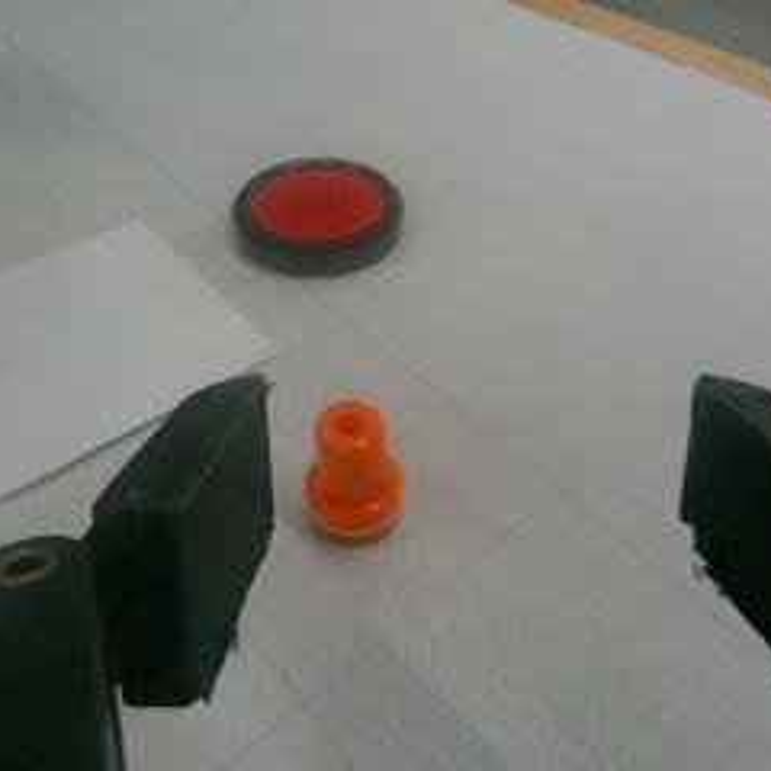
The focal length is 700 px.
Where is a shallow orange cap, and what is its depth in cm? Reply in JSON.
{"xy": [354, 483], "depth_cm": 17.6}
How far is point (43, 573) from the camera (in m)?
0.06
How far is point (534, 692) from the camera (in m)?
0.17
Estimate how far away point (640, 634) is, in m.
0.18
